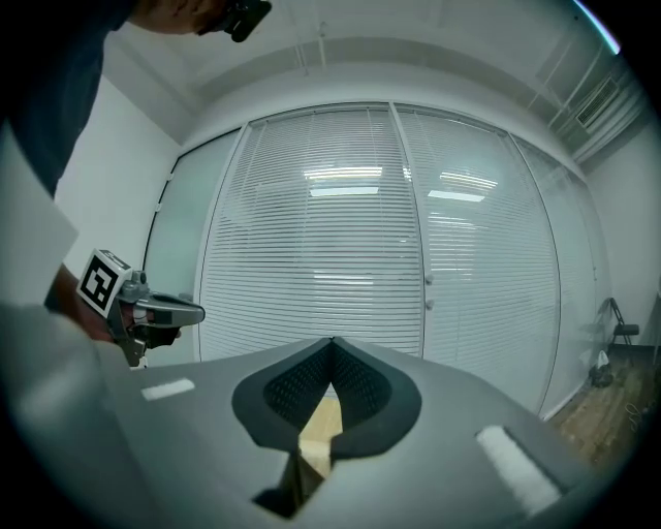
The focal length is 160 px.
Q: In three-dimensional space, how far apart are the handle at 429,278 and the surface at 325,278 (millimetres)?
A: 416 millimetres
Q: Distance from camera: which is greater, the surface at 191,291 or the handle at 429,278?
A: The surface at 191,291
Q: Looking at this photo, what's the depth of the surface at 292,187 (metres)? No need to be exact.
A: 0.75 metres
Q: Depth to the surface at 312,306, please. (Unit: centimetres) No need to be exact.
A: 63 centimetres
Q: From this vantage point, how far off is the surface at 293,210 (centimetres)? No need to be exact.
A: 72 centimetres
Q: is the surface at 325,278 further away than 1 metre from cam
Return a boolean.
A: False
